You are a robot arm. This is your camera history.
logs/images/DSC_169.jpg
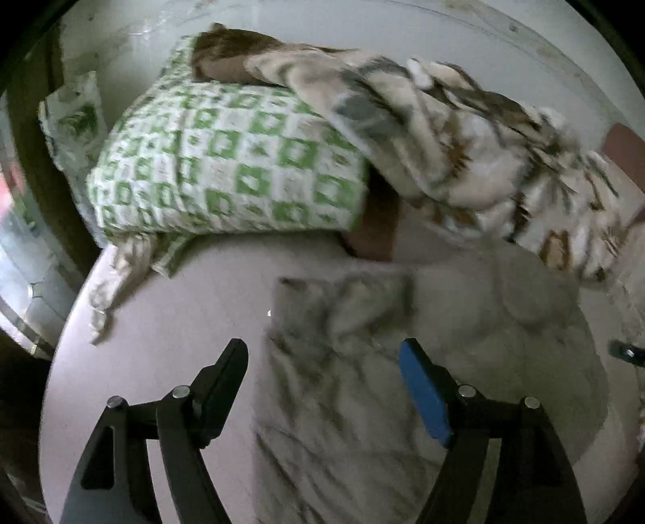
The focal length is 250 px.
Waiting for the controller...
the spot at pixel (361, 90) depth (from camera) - 9.6 inches
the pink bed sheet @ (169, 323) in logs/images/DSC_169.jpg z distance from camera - 12.3 inches
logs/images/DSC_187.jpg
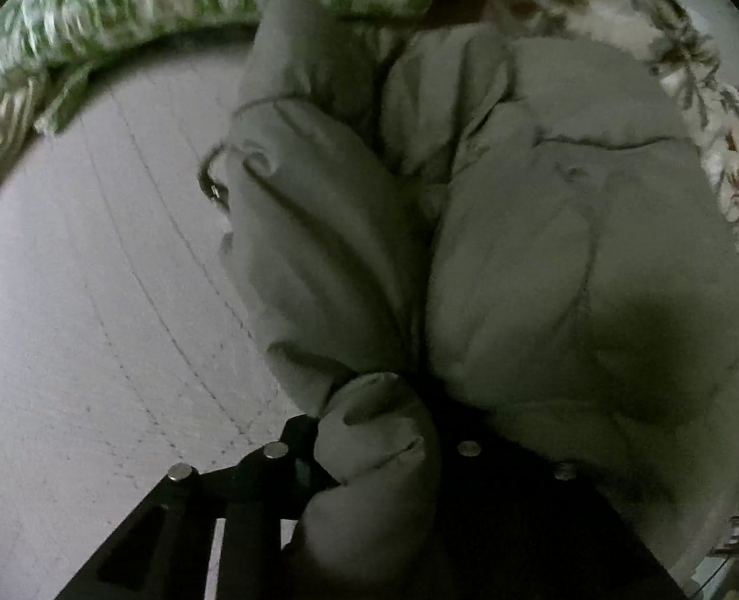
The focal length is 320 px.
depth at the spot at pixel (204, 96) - 5.8 inches
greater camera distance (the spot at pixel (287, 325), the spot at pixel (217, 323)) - the spot at pixel (217, 323)
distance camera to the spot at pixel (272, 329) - 3.5 inches
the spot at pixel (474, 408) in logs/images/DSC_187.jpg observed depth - 3.4 inches
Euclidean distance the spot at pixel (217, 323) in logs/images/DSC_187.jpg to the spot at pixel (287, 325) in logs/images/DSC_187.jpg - 1.8 inches
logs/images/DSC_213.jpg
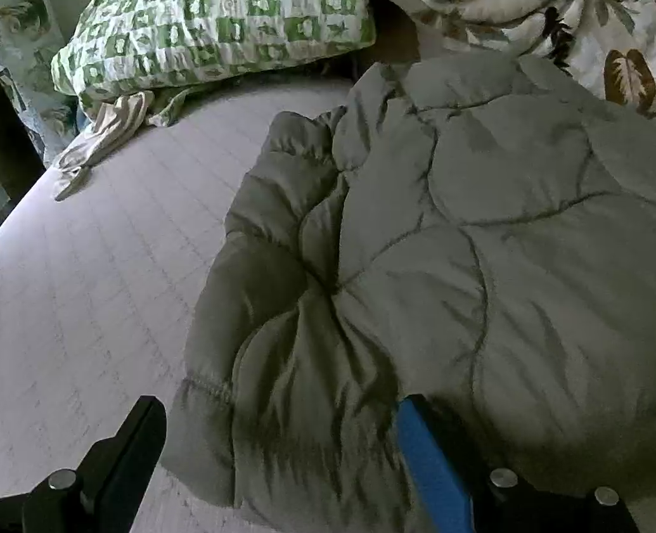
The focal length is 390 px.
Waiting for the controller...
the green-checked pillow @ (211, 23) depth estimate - 18.1 inches
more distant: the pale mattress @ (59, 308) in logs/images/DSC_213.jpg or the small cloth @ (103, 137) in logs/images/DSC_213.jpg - the small cloth
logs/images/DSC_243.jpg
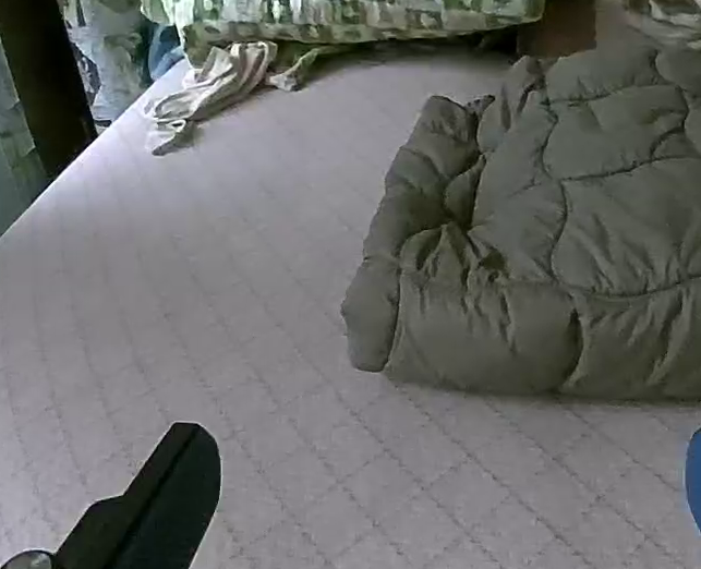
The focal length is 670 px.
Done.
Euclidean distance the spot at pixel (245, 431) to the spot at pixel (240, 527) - 2.4 inches
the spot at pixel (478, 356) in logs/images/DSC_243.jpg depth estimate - 13.9 inches
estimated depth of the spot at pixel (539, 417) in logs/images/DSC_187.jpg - 2.8 inches
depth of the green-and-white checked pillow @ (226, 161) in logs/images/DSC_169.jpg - 10.1 inches
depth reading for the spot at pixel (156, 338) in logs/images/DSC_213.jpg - 8.3 inches
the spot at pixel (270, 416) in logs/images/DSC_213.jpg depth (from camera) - 4.8 inches
